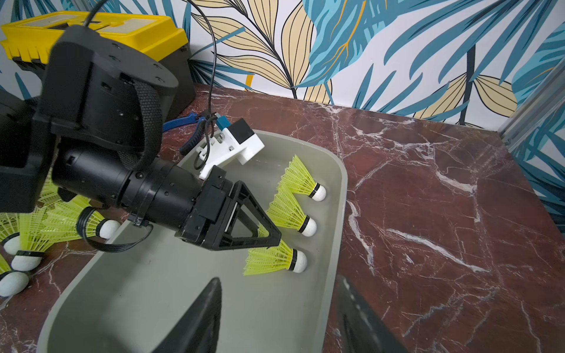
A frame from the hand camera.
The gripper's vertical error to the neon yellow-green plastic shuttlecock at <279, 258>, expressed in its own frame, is 4 inches down.
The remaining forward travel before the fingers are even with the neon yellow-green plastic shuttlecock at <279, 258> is 5 inches.
